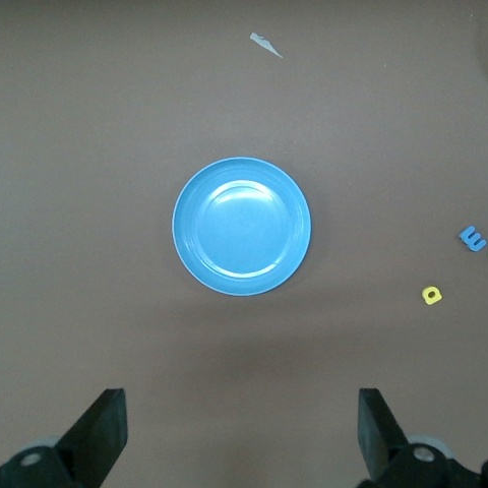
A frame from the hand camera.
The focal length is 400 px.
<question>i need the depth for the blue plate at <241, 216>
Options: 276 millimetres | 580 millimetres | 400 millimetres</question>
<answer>580 millimetres</answer>
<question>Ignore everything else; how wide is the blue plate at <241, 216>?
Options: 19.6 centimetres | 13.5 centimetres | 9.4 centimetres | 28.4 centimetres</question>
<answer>19.6 centimetres</answer>
